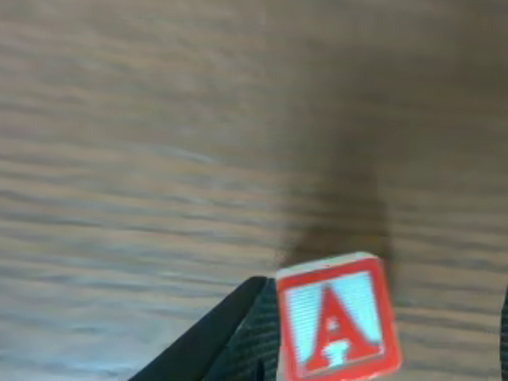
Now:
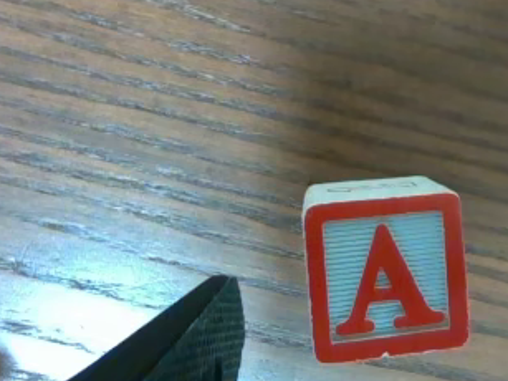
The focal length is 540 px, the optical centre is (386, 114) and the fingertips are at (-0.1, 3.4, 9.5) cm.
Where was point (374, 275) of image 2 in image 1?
[326, 323]
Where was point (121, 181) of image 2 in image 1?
[134, 286]
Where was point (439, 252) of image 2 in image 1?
[367, 302]
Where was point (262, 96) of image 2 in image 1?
[237, 209]
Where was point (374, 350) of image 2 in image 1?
[333, 379]
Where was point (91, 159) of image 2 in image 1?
[110, 273]
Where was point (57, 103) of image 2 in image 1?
[81, 234]
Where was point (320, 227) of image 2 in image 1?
[286, 294]
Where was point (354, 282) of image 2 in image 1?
[313, 330]
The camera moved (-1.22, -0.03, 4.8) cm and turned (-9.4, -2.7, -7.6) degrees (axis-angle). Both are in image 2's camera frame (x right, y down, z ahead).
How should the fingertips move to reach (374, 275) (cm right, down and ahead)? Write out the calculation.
Match in image 1: (326, 323)
Lens distortion: small
With the camera's turn undone = (326, 323) rotated by (9.4, 2.7, 7.6) degrees = (334, 218)
Parallax in y = 218 − 275 = -57 px
Pixels from centre = 218 − 114 = 104 px
Depth = (focal length × move down − pixels from centre × move ahead) ÷ parallax = (540 × (-0.03) − 104 × 4.8) ÷ (-57) = (-16.2 − 499.2) ÷ (-57) = -515.4 ÷ (-57) = 9.0 cm
Right of the camera = (x − centre x) × depth ÷ focal length = (374 − 386) × 9.0 ÷ 540 = -0.2 cm
Down from the camera = (y − centre y) × depth ÷ focal length = (275 − 114) × 9.0 ÷ 540 = 2.7 cm
Offset = (right, down, depth) − fingertips = (-0.2, 2.7, 9.0) − (-0.1, 3.4, 9.5) = (-0.1, -0.7, -0.5) cm
Between the fingers? yes
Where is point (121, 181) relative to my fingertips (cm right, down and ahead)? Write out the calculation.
Match in image 1: (134, 286)
Lens distortion: small
With the camera's turn undone = (134, 286) rotated by (9.4, 2.7, 7.6) degrees = (158, 159)
Parallax in x = 158 − 121 = 37 px
Pixels from centre = 158 − 386 = -228 px
Depth = (focal length × move right − pixels from centre × move ahead) ÷ parallax = (540 × (-1.22) − (-228) × 4.8) ÷ 37 = (-658.8 − (-1094.4)) ÷ 37 = 435.6 ÷ 37 = 11.8 cm
Right of the camera = (x − centre x) × depth ÷ focal length = (121 − 386) × 11.8 ÷ 540 = -5.8 cm
Down from the camera = (y − centre y) × depth ÷ focal length = (181 − 114) × 11.8 ÷ 540 = 1.5 cm
Offset = (right, down, depth) − fingertips = (-5.8, 1.5, 11.8) − (-0.1, 3.4, 9.5) = (-5.7, -1.9, 2.3) cm
Between the fingers? no
